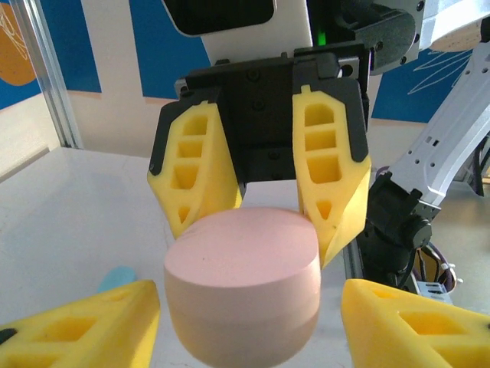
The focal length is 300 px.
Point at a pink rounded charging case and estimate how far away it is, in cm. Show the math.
Position in the image: (242, 270)
Opposite edges: (165, 287), (319, 287)
Size in pixels = 319 − 165 = 154 px
Actual size ≈ 3.5 cm
Depth = focal length × actual size ÷ size in pixels = 300 × 3.5 ÷ 154 = 6.8 cm
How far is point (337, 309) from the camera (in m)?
0.41
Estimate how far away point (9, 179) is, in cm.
65.0
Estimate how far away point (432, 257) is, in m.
0.48
